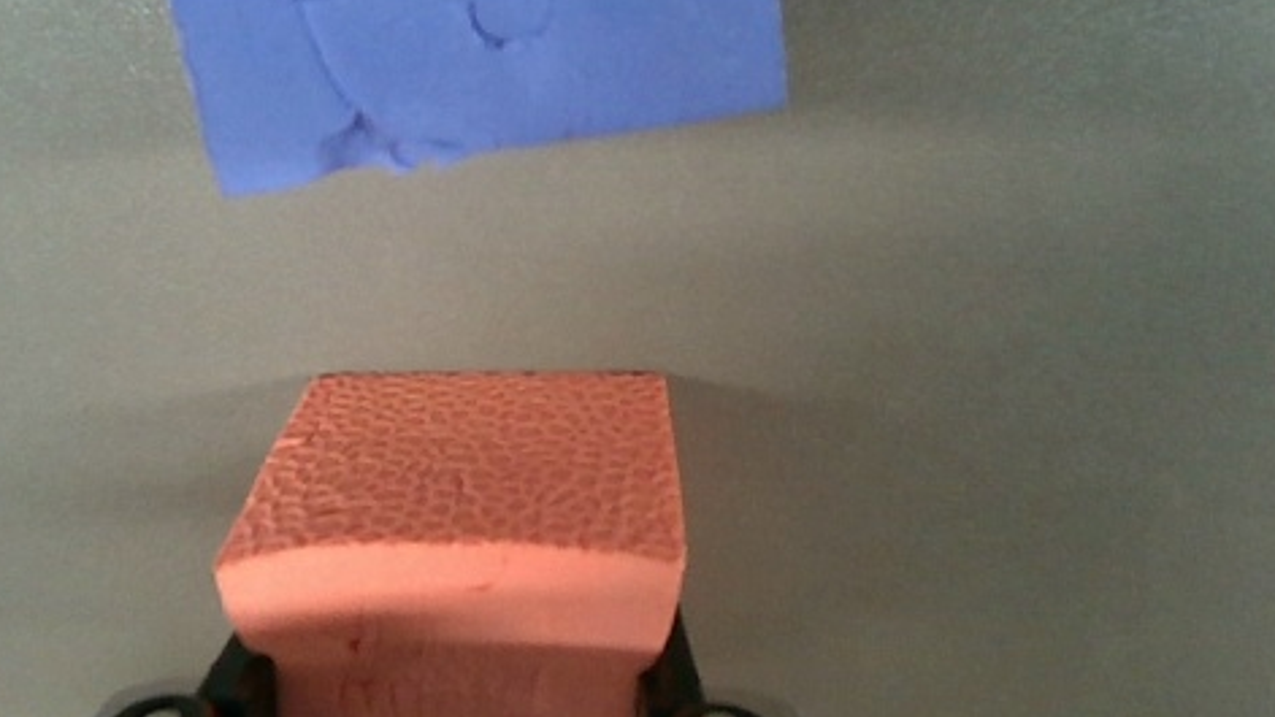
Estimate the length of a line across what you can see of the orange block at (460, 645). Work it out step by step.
Physical span ~ 5.2 cm
Endpoints: (250, 645), (661, 645)
Apparent span = 661 - 250 = 411 px
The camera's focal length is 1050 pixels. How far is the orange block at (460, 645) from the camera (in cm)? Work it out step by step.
Depth = focal length * physical span / apparent span = 1050 * 5.2 / 411 = 13.3 cm
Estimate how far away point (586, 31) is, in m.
0.106
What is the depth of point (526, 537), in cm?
13.1
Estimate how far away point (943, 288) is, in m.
0.172
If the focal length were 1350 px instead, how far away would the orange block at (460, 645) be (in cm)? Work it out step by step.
Depth = focal length * physical span / apparent span = 1350 * 5.2 / 411 = 17.1 cm
